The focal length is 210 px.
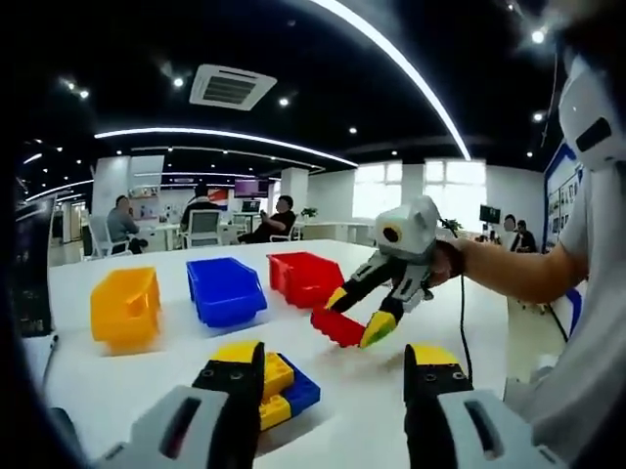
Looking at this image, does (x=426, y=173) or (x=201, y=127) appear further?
(x=426, y=173)

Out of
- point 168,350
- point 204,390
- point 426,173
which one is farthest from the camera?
point 426,173

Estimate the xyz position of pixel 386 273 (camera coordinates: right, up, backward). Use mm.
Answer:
(82, -29, -278)

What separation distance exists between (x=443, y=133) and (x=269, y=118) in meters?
3.313

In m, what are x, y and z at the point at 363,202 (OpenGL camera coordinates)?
(0.979, 1.359, -5.523)

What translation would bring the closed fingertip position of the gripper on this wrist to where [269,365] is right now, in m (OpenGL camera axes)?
(-0.045, -0.043, -0.022)

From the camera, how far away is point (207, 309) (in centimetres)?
25.9

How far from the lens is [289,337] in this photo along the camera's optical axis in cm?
28.6

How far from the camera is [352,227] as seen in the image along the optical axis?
195.37 inches

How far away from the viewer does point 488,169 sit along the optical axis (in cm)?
329.6

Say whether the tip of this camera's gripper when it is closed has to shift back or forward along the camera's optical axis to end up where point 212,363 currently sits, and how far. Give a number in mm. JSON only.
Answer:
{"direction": "back", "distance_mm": 50}

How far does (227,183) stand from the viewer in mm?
5343

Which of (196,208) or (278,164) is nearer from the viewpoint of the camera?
(196,208)

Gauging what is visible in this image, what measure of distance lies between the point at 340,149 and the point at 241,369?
17.387ft

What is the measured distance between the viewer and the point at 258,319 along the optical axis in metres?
0.327

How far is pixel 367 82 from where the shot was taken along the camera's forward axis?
2.018 meters

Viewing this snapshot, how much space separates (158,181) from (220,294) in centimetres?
389.3

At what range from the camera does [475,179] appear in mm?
3570

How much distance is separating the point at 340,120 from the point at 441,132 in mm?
1984

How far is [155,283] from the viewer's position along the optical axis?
0.276 meters

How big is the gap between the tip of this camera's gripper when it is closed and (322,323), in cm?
11.0

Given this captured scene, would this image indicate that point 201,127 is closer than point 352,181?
Yes

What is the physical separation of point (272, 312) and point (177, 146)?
204.26 inches

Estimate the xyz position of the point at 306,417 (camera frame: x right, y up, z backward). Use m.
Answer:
(-0.020, -0.155, -0.146)

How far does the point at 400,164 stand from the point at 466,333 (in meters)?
5.417

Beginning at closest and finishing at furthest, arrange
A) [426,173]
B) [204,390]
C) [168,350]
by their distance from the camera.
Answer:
1. [204,390]
2. [168,350]
3. [426,173]

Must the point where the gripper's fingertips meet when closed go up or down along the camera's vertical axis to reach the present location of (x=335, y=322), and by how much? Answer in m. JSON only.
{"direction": "down", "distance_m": 0.031}
